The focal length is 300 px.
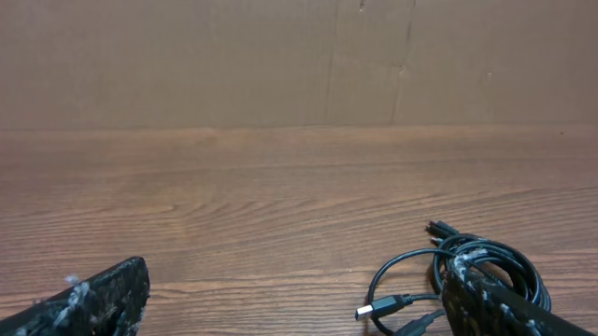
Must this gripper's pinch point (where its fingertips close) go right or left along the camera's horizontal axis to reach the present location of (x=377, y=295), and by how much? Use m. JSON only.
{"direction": "right", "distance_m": 0.073}

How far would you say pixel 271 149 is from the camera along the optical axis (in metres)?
0.527

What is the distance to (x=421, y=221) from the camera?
1.225 feet

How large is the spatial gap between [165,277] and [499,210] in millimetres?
409

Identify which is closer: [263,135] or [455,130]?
[263,135]

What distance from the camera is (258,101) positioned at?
22.95 inches

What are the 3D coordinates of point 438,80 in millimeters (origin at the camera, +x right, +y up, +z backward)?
(283, 180, -616)

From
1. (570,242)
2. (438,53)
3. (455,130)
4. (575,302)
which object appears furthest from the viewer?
(455,130)

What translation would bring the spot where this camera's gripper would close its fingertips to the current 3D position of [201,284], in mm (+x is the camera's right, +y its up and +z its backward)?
(-92, -76, -191)

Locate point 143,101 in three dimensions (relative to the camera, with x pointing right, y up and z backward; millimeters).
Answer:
(-286, 123, -552)

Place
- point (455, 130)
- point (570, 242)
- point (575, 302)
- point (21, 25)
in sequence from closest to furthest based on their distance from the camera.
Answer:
point (575, 302) < point (570, 242) < point (21, 25) < point (455, 130)

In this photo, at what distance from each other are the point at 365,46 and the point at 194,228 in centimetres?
43.9

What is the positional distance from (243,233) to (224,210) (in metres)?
0.051

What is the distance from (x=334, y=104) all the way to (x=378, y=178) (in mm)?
216

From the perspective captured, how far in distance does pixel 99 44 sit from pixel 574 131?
3.083 ft

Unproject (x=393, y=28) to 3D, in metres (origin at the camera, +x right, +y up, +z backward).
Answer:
(0.172, 0.257, -0.554)

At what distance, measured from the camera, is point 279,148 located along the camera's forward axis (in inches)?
20.92

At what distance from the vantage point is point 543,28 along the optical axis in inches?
23.29

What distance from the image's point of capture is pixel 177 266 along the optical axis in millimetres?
304

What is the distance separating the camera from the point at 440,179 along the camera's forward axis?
45.9 centimetres

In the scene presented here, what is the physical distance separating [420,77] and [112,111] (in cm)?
59.2

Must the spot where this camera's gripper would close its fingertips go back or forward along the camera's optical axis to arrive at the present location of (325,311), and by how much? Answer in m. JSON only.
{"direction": "forward", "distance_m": 0.171}

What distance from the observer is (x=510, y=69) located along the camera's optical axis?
2.052 feet

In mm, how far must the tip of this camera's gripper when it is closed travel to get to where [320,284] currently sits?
210

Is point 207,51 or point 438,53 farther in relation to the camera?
point 438,53

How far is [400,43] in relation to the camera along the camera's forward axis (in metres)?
0.569

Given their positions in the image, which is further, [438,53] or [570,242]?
[438,53]
